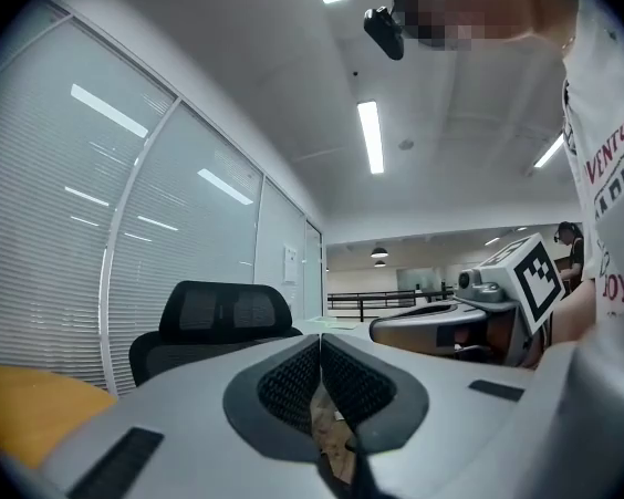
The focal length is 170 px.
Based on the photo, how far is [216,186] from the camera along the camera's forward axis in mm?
1149

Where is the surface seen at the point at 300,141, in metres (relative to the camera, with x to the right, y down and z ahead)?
(-0.178, -1.548, 2.156)

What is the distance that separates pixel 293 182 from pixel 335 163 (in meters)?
0.777

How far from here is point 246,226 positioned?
143.2cm

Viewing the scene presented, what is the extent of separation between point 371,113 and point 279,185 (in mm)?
1308

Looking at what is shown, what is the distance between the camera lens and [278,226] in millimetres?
1931

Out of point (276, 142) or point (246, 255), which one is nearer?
point (246, 255)

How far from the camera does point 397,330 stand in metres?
0.126

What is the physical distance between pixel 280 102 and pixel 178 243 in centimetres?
186.5

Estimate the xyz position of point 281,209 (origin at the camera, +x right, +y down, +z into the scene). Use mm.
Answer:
(-379, -495, 2035)

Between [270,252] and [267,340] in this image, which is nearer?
[267,340]

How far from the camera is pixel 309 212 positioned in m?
2.853

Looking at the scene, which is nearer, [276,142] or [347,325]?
[347,325]

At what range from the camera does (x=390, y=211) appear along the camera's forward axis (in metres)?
2.982

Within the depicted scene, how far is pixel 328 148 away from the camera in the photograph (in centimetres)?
227.4

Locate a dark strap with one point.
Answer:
[361,487]

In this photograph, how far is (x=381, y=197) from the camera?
310.5 cm

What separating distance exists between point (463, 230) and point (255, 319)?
3510 millimetres
